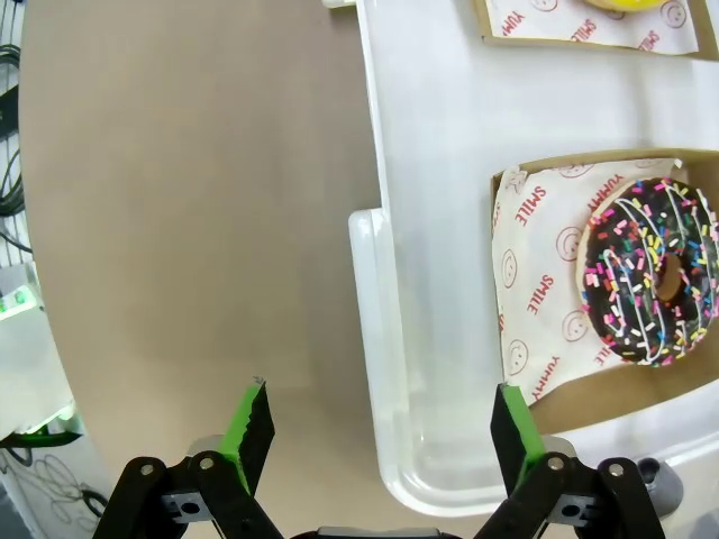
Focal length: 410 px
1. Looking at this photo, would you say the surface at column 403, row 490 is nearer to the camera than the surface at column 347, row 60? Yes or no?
no
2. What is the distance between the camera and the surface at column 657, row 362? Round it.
17 cm
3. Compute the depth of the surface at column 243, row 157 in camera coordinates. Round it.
21 cm
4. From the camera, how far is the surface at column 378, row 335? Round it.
19 cm
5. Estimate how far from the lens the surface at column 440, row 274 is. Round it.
21 cm
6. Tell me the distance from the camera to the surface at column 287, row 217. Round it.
21 cm
